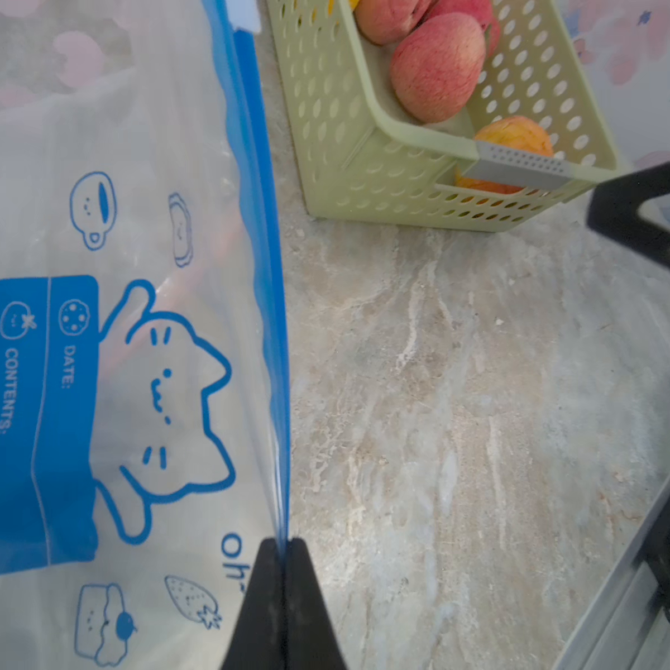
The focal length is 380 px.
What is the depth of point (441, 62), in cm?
26.3
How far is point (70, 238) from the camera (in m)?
0.18
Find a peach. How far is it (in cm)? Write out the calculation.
Position in the image: (435, 68)
Edges: (412, 32), (469, 97)
Size in pixels = √((469 − 412)² + (97 − 32)²) = 86 px
True size ≈ 6.0 cm
Distance from the camera = focal length × true size / size in pixels = 380 × 6.0 / 86 = 26.5 cm
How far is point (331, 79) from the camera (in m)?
0.20
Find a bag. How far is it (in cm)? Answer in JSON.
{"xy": [100, 482], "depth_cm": 15.9}
